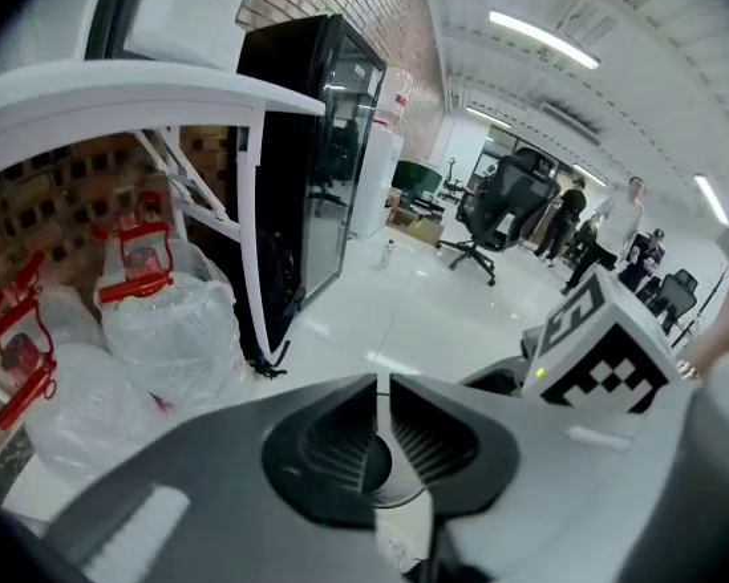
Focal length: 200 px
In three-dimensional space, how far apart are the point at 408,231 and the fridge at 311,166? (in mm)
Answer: 1592 mm
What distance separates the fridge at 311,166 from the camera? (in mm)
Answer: 511 mm
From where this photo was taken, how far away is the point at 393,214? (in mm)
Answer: 1934 mm
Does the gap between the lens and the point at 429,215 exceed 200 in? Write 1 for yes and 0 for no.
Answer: 0
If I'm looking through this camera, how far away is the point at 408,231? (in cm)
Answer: 196.2 cm
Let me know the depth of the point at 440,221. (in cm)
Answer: 178.4 cm
